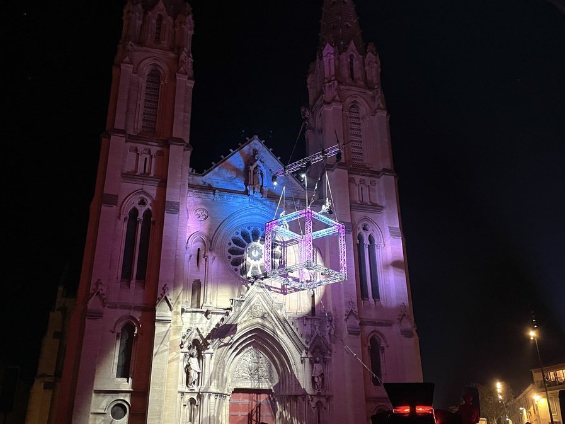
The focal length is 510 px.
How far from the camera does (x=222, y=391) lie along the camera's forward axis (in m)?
22.9

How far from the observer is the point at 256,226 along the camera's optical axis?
2822 cm

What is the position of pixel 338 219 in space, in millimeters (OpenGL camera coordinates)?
(3080, -415, -28276)

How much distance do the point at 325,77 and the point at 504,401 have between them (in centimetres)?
3768

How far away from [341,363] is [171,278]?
9.16 metres

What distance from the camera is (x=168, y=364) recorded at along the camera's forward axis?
22539 mm

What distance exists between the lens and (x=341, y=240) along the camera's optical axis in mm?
26228

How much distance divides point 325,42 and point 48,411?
2865 centimetres

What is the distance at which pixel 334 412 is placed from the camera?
78.8 ft

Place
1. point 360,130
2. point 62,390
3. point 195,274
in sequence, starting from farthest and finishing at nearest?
point 360,130 > point 195,274 > point 62,390

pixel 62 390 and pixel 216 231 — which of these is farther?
pixel 216 231

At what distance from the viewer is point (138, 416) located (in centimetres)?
2175

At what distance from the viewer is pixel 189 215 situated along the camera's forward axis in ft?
88.5

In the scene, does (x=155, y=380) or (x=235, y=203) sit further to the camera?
(x=235, y=203)

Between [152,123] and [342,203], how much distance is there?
1148 centimetres

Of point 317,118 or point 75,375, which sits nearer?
point 75,375

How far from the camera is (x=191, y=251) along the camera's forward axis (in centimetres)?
2617

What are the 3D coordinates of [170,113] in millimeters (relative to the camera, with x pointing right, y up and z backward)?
(-6199, 5432, -28357)

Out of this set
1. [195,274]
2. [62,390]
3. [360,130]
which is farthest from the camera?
[360,130]

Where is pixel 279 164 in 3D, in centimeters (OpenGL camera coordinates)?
(-15, 281, -3012)

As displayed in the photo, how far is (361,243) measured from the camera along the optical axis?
96.1 ft

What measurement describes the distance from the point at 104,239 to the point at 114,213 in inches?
56.9

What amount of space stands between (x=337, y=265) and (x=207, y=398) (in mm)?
9508
